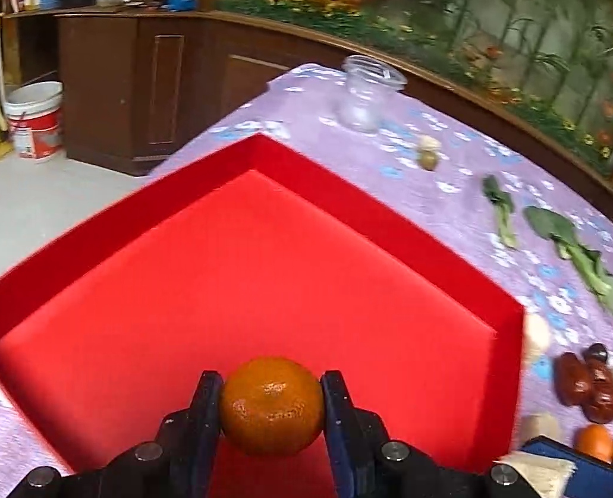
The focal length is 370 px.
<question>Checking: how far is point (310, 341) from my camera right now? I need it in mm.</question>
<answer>189 millimetres</answer>
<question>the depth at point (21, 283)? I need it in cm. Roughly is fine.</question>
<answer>13 centimetres</answer>
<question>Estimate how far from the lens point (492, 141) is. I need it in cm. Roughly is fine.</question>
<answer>62 centimetres</answer>
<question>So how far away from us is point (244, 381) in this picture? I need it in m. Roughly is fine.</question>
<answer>0.10 metres</answer>
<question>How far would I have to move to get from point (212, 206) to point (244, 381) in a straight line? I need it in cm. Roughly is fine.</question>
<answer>16 centimetres</answer>
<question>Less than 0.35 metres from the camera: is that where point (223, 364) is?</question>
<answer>yes</answer>
